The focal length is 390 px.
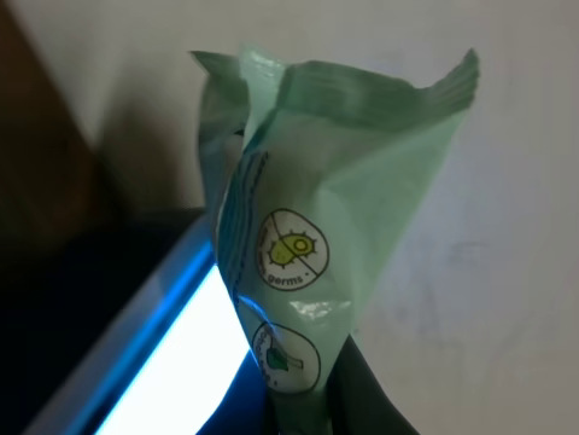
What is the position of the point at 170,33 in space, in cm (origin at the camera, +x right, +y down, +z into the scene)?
(-4.5, -7.0, 14.7)

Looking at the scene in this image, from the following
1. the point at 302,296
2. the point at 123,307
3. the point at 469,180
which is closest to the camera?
the point at 302,296

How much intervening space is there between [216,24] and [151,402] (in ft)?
0.412

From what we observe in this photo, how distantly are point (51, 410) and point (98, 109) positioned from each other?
13.2 centimetres

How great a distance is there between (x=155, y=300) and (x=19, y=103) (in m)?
0.113

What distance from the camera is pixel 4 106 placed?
0.152 m

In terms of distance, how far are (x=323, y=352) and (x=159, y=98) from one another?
13.7 cm

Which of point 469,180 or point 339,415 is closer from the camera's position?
point 339,415

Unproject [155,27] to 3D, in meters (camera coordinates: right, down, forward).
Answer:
(-0.051, -0.072, 0.147)

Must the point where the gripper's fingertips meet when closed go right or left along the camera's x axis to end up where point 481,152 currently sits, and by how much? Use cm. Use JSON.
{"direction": "right", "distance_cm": 7.3}

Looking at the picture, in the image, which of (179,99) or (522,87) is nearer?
(522,87)

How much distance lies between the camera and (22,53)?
161 mm

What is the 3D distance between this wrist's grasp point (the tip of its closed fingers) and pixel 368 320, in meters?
0.129

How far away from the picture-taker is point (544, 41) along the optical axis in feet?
0.409

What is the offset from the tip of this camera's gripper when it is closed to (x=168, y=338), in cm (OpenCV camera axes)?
(-3.4, -0.1, 1.3)

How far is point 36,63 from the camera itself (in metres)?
0.167

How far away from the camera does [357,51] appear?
0.452 feet

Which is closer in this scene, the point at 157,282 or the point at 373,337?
the point at 157,282

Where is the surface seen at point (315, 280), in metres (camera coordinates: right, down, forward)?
(0.004, 0.010, 0.062)

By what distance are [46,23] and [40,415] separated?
14.7cm

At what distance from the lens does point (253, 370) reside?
70 mm

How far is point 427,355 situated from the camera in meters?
0.222

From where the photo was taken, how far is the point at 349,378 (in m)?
0.067

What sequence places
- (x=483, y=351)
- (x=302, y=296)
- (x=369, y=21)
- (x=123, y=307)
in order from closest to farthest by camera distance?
(x=302, y=296) → (x=123, y=307) → (x=369, y=21) → (x=483, y=351)

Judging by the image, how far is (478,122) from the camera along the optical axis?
14.3 cm

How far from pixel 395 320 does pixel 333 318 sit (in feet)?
0.526

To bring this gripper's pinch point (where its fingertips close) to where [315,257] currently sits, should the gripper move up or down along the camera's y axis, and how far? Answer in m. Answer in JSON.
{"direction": "up", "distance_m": 0.028}
